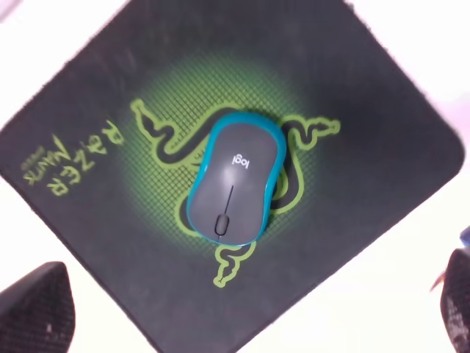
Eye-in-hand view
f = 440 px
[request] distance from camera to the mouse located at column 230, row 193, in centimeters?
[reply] 30.0
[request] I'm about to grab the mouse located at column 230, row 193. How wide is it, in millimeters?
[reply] 52
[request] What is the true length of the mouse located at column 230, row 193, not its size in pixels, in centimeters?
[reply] 9.7
